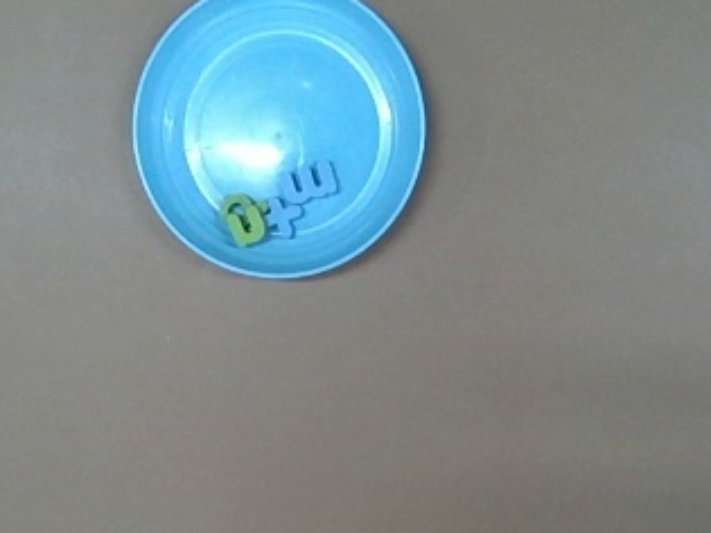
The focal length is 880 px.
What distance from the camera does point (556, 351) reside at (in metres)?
0.628

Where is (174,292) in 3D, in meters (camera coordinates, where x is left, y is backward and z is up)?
(0.132, -0.635, -0.020)

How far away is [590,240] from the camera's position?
626 millimetres

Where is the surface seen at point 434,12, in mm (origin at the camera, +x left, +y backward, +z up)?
(-53, -626, 171)

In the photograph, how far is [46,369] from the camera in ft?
2.098

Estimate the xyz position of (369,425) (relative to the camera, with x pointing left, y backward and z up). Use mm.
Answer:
(-10, -634, -117)

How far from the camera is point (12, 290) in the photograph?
2.096ft

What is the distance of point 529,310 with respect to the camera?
0.629 m

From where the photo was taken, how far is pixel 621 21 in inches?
24.51

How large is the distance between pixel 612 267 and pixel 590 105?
113 millimetres

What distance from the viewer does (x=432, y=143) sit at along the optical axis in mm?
628

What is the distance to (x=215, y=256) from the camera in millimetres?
612

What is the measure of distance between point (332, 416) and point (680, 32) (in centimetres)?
35.6

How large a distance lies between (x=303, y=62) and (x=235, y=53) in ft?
0.156

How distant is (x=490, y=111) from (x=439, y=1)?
0.082 m

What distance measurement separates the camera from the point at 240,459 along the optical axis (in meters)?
0.637

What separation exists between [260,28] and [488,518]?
1.261 ft

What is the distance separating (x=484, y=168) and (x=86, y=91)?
28.6cm
